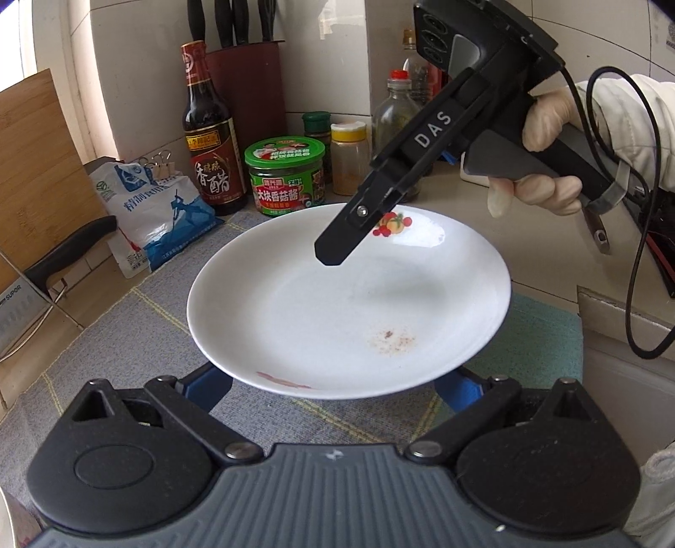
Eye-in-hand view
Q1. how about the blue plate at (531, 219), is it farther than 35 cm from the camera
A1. The camera can't see the blue plate from here.

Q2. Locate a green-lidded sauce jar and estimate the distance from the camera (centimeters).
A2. (287, 177), 35.4 cm

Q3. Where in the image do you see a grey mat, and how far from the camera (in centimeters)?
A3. (127, 337), 25.1 cm

